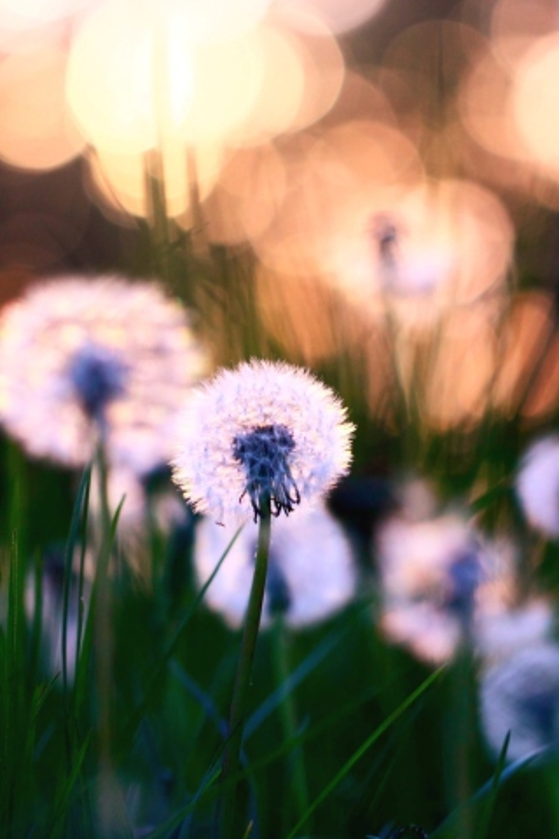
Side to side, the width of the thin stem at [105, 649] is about 0.4 cm.
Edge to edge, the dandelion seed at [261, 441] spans 4.2 cm.
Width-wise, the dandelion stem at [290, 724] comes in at 0.4 cm.
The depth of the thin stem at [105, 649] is 44.0 cm.
